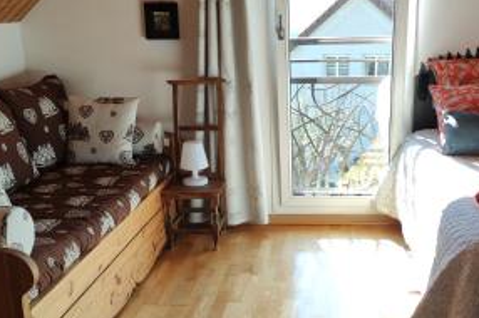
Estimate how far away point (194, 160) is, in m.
3.309
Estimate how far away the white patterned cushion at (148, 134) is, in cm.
341.6
